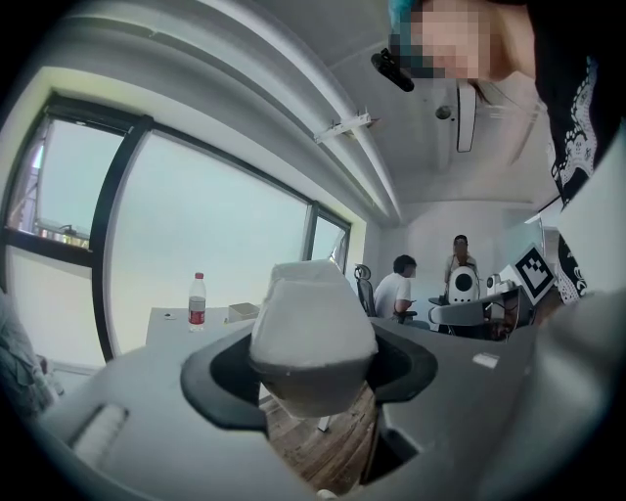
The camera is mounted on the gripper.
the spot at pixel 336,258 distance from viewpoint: 234.6 centimetres
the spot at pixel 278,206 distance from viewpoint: 138.5 centimetres
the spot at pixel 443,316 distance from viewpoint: 15.5 centimetres
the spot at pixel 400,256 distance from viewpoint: 155.5 centimetres
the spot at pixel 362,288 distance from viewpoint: 135.5 centimetres
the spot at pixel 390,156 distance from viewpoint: 238.1 centimetres
